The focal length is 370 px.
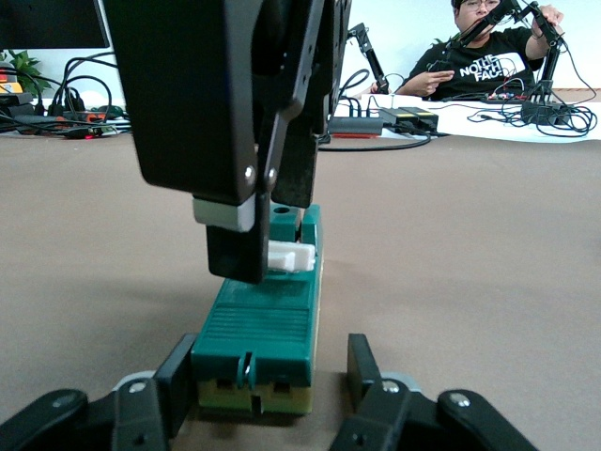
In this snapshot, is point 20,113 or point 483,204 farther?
point 20,113

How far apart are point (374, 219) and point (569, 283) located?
0.14 metres

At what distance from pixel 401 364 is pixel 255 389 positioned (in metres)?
0.07

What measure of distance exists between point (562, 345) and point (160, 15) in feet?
0.67

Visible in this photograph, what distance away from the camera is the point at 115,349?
16.9cm

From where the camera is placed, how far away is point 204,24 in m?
0.08

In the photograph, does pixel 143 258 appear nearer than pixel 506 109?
Yes

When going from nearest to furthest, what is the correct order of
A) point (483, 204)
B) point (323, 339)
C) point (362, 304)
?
point (323, 339) < point (362, 304) < point (483, 204)

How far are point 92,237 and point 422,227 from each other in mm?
257

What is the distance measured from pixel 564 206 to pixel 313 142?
10.91 inches

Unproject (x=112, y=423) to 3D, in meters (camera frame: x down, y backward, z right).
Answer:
(0.055, -0.102, -0.054)

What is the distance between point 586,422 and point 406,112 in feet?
2.27

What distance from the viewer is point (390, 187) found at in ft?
1.24

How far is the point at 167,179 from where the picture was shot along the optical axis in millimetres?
107

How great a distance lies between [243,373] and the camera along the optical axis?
0.12 m

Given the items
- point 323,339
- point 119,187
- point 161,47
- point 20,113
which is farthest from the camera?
point 20,113

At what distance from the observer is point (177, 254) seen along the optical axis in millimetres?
252

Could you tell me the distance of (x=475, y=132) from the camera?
670 mm

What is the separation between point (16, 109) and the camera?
2.650 feet

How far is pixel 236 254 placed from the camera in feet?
0.44

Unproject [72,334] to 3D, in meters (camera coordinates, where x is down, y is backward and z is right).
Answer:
(0.052, -0.179, -0.114)

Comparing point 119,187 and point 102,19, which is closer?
point 119,187

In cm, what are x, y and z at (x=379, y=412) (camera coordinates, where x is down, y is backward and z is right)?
(4.9, -9.8, 2.1)
